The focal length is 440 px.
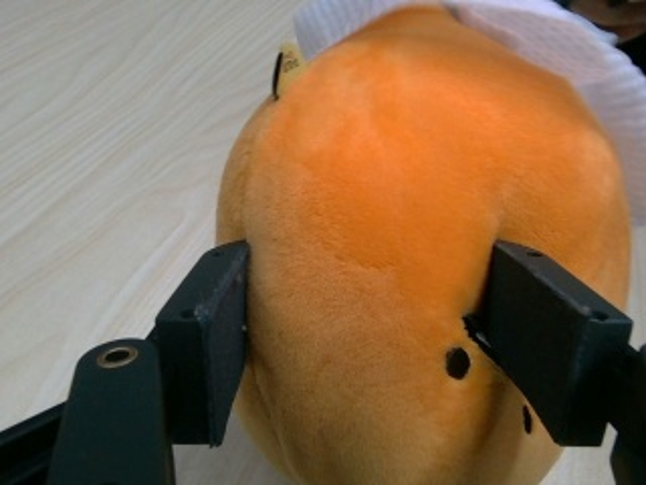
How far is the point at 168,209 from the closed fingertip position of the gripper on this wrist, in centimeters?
13.5

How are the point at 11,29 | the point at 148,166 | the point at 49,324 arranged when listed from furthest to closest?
1. the point at 11,29
2. the point at 148,166
3. the point at 49,324

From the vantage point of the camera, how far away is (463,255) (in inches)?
3.44

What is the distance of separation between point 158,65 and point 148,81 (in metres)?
0.021

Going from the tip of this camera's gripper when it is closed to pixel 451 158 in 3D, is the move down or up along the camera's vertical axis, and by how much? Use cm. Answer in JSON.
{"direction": "up", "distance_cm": 1.9}

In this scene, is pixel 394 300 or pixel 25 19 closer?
pixel 394 300

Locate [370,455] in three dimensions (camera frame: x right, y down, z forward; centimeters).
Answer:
(0.9, 4.0, 8.1)

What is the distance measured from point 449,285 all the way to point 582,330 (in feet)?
0.085

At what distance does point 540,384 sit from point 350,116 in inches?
2.42

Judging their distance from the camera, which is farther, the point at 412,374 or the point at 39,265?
the point at 39,265

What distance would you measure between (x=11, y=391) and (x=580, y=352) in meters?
0.174

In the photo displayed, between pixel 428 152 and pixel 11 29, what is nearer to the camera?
pixel 428 152

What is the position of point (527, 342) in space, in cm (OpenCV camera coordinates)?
(3.7, 1.8, 7.8)

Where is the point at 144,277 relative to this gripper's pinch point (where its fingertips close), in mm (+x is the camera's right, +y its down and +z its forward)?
(-88, 13, 75)

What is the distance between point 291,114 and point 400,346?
0.173 ft

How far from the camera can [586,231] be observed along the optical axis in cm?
9.3

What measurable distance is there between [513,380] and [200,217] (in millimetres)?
165

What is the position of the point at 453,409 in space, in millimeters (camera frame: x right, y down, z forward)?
(25, 31, 82)

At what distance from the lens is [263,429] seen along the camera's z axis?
94 millimetres

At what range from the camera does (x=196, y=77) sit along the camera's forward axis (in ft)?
0.958

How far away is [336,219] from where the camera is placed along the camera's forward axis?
0.086m

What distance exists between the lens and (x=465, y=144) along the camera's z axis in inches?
3.48

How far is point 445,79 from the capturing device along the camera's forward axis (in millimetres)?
91

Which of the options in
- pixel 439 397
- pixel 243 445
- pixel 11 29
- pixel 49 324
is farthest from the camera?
pixel 11 29

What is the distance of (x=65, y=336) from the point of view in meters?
0.167

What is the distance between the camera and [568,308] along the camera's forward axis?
6.8 centimetres

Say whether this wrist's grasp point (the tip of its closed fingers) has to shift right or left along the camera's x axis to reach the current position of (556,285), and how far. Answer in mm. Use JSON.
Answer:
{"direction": "right", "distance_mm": 28}
